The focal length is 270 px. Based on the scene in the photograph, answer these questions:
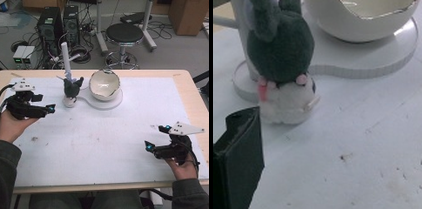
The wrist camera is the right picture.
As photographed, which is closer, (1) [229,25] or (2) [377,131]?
(1) [229,25]

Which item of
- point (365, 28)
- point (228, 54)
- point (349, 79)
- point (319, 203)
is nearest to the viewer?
point (319, 203)

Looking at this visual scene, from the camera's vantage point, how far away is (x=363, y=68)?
31.0cm

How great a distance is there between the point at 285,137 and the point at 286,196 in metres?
0.059

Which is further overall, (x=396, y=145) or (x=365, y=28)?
(x=365, y=28)

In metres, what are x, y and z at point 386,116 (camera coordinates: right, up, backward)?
(0.072, -0.013, -0.287)

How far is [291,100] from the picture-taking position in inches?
9.79

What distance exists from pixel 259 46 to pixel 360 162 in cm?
13.8

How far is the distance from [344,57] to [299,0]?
0.092 metres

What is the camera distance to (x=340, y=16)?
0.960ft

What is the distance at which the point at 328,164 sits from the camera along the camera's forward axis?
9.96 inches

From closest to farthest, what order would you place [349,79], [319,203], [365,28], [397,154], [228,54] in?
[319,203], [397,154], [365,28], [349,79], [228,54]

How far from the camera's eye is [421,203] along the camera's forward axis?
23.2 cm

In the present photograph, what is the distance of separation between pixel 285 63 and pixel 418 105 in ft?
0.516

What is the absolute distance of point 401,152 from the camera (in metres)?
0.261

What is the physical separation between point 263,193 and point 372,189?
0.095 meters

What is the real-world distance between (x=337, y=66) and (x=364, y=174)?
12.7cm

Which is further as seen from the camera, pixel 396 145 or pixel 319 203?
pixel 396 145

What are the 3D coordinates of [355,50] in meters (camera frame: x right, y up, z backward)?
(0.046, 0.064, -0.329)

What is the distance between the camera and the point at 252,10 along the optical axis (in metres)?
0.203

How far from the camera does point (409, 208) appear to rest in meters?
0.229

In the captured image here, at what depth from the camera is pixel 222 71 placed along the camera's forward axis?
1.064 feet

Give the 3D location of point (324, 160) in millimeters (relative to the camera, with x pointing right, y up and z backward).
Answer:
(7, -53, -255)
